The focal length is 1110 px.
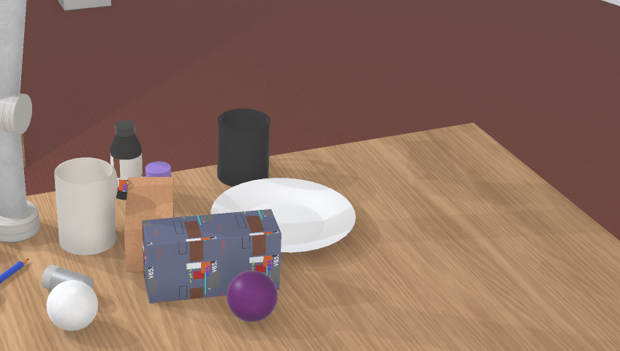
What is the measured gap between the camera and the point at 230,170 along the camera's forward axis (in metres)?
1.755

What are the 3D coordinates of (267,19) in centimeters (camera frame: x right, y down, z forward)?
(-17.1, -62.2, 444.0)

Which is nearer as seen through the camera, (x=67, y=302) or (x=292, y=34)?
(x=67, y=302)

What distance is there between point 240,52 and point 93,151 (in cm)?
92.3

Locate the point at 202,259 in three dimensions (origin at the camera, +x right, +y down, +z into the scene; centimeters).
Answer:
(-14.2, 11.0, 146.9)

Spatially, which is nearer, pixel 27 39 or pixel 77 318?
pixel 77 318

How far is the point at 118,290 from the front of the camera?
150.6cm

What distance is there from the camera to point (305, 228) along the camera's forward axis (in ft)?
5.447

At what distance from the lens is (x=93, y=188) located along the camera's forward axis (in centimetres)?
153.1

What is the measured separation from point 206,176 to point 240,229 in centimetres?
32.7

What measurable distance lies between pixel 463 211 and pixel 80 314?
0.638 m

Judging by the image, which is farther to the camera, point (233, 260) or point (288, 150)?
point (288, 150)

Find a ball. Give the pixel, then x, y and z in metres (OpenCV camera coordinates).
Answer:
(251, 296), at (-0.074, 0.154, 1.417)

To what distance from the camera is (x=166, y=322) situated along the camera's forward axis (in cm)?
144.7

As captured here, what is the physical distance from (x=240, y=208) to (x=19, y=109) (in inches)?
14.55

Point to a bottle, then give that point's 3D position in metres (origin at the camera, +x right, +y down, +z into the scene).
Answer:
[126, 155], at (-0.277, -0.030, 1.680)

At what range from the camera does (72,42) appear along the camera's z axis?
13.578 feet

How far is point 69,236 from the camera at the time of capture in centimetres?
156.8

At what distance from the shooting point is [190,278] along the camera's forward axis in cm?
147.9
